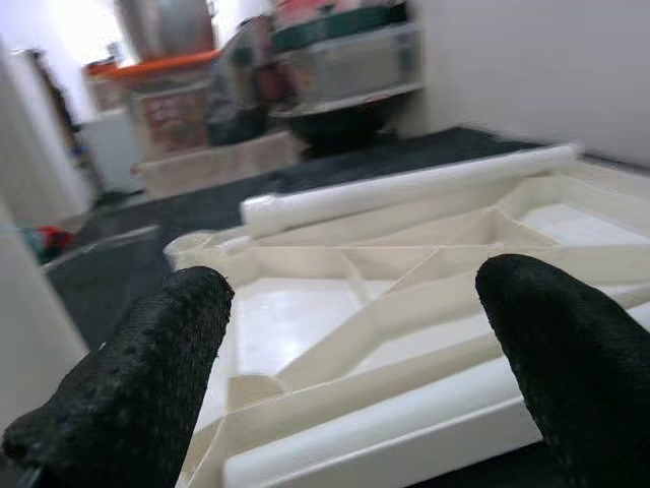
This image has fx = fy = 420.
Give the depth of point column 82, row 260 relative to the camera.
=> Maybe 57.1 cm.
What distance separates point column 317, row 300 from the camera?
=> Point column 317, row 300 sits about 35.7 cm away.
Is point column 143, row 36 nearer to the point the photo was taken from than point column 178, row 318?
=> Nope.
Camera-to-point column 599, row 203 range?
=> Depth: 40.2 cm.
